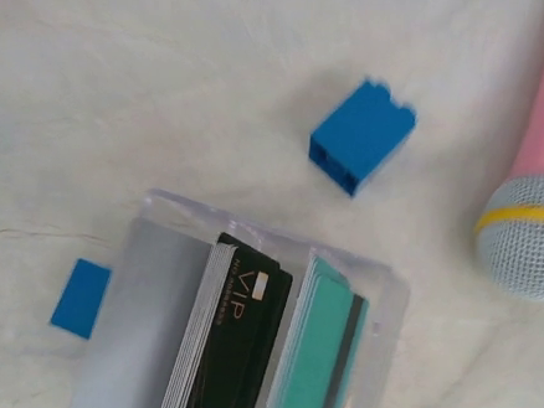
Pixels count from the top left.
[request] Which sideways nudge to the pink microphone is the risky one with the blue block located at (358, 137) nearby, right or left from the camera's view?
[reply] left
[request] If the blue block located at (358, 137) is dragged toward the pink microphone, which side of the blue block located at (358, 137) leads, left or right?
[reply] right
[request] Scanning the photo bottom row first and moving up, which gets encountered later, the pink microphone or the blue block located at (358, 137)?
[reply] the blue block
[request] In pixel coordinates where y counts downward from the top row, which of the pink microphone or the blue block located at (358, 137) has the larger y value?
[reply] the pink microphone
